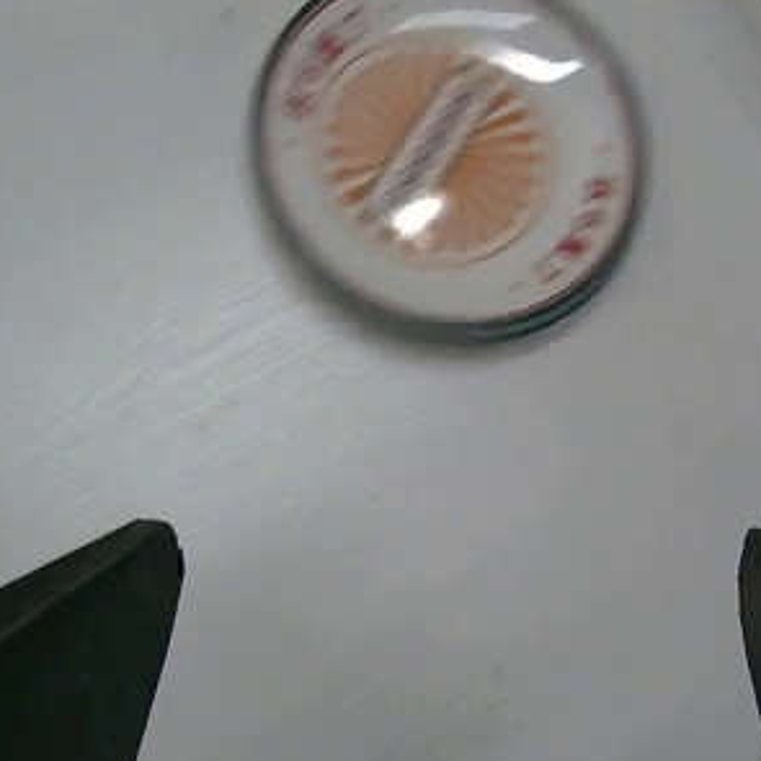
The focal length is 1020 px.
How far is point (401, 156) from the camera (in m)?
0.467
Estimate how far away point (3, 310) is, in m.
0.439
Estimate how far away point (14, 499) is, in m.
0.427
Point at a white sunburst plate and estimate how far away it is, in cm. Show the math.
Position in the image: (447, 143)
Edges: (255, 94), (639, 198)
Size in pixels = √((639 − 255)² + (198 − 94)²) = 398 px
Physical size ≈ 18.1 cm
Distance from the camera = focal length × physical size / size in pixels = 1020 × 18.1 / 398 = 46.4 cm
